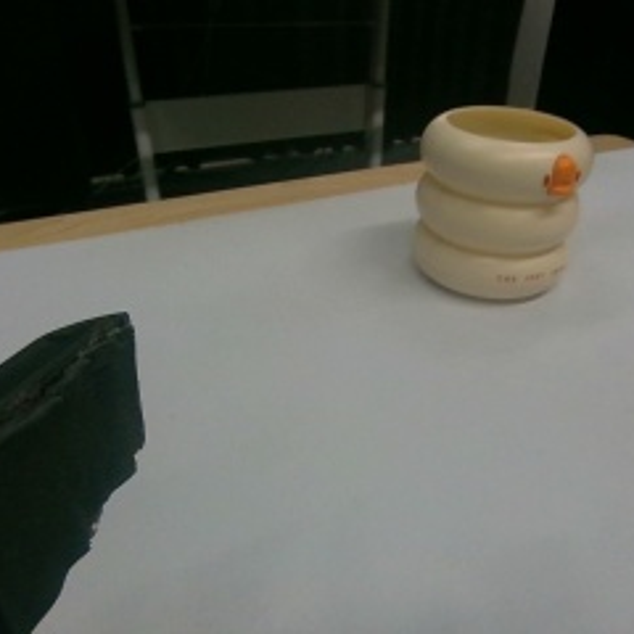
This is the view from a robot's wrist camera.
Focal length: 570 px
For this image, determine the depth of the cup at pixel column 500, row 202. Roughly 32.3 centimeters from the viewpoint.
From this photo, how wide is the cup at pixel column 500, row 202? Approximately 9.8 centimeters.
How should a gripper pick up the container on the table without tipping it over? Grip it gently around its sides, keep it upright and lift it straight up.
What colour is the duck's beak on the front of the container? The beak is orange.
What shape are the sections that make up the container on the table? They are rounded rings stacked on top of one another.
